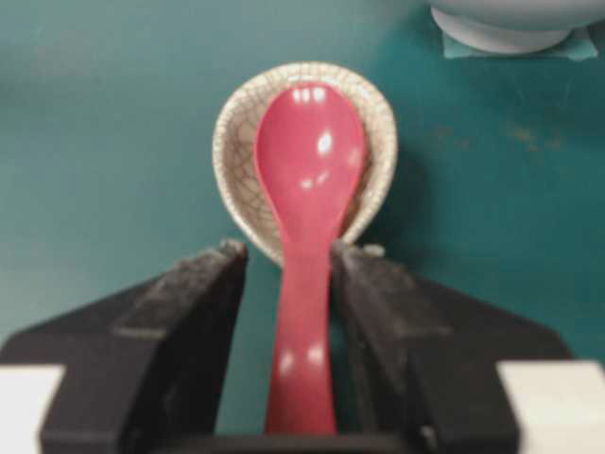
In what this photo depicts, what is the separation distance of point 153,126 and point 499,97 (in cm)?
14.7

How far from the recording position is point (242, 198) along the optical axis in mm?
208

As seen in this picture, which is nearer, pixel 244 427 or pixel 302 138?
pixel 244 427

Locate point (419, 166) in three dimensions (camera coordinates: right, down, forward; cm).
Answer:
(4.7, -2.7, 23.8)

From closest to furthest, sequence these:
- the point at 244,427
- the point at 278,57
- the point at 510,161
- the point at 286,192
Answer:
the point at 244,427, the point at 286,192, the point at 510,161, the point at 278,57

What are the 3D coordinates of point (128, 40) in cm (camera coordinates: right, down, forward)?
(-8.3, -9.5, 29.7)

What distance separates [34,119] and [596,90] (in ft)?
0.79

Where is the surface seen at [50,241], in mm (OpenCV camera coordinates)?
(-90, 2, 224)

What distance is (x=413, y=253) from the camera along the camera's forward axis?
213 millimetres

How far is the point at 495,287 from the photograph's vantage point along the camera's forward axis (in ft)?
0.67

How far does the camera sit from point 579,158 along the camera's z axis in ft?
0.78

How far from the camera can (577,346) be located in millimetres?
190

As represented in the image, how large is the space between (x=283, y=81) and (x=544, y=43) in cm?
12.2

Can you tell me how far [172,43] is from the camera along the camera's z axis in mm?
294

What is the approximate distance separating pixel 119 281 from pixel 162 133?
0.240 ft

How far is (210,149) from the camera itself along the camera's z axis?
24.9cm

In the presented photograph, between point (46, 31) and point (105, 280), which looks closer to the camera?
point (105, 280)

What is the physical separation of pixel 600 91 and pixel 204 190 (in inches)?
6.74

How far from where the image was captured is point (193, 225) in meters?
0.23

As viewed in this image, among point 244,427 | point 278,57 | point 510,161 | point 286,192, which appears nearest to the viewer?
point 244,427

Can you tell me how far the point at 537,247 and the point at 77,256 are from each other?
0.531ft

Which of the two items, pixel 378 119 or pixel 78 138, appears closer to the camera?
pixel 378 119

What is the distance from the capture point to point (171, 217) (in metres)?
0.23
